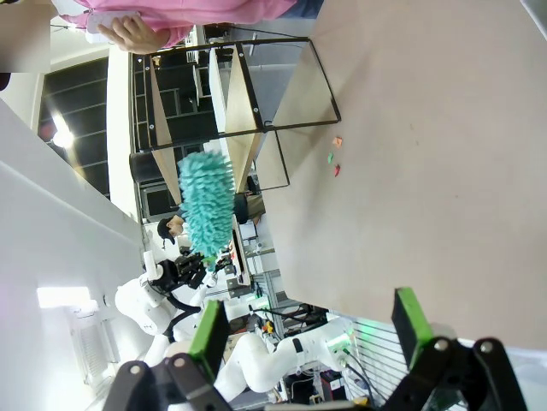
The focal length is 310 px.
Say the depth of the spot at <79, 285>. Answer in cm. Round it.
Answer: 264 centimeters
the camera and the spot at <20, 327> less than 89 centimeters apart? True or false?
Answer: false
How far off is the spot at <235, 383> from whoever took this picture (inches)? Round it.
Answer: 37 inches
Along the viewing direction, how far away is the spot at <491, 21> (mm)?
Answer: 196 millimeters
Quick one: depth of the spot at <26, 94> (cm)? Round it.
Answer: 352 centimeters
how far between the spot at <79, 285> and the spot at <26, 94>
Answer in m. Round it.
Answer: 3.42 meters
